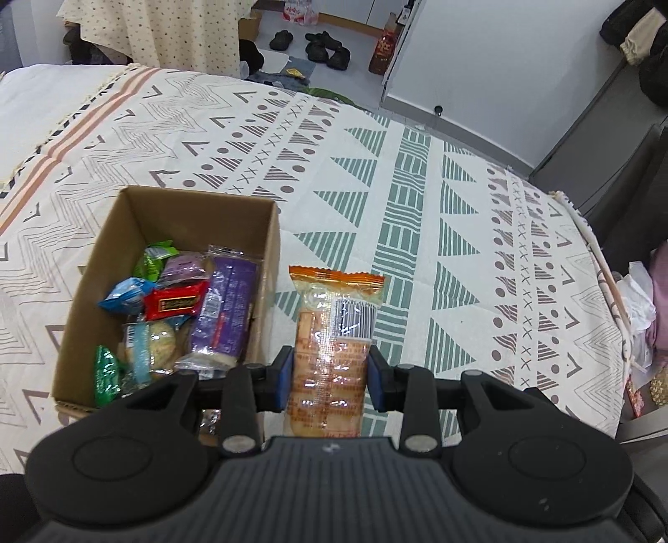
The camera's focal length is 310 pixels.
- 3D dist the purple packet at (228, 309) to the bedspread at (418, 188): 0.335 m
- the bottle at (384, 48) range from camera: 1.355 m
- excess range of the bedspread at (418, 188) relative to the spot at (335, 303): 0.303 m
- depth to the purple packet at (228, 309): 0.254 m
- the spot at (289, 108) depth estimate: 0.480 m
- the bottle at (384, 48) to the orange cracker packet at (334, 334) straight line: 1.797 m
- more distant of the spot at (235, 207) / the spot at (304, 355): The spot at (235, 207)
